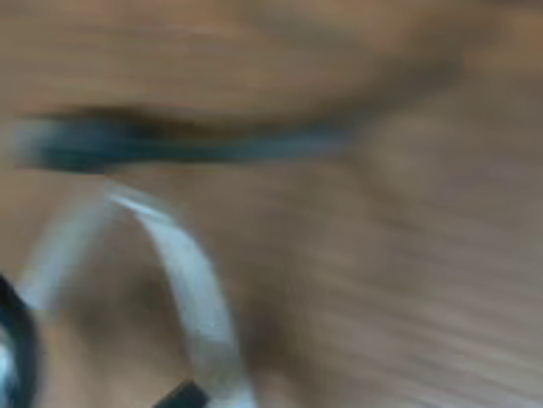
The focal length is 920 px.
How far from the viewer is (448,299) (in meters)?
0.178

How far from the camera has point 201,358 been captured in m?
0.201

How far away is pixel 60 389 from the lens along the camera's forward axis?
0.720 ft

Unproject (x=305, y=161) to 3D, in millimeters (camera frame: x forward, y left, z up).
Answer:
(197, -6, 8)

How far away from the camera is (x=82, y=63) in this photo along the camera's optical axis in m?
0.230

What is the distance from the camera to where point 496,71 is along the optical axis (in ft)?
0.594

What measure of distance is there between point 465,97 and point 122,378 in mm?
96

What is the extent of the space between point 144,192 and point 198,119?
0.069 feet

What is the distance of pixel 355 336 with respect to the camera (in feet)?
0.609

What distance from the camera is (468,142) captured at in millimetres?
181

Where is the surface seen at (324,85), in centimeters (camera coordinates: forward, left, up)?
(19.7, -1.0, 2.4)

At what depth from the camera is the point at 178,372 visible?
8.02 inches

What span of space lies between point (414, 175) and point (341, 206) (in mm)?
16

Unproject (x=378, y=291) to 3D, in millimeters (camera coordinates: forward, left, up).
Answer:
(185, -20, -17)

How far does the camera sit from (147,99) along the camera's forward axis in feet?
0.720
